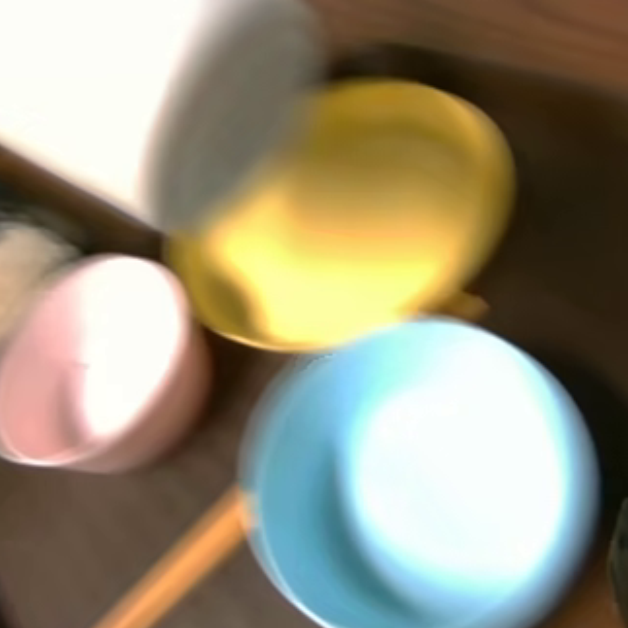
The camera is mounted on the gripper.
How should I move, left or right, to get my gripper in line with the cup at column 92, row 385? Reply in plain English. Aligning the TCP with the cup at column 92, row 385 requires a shift to the left.
How far does the hand need to go straight ahead to be even with the cup at column 92, row 385? Use cm. Reply in plain English. Depth-wise, along the approach, the cup at column 92, row 385 lies in front of the fingers by 24.7cm.
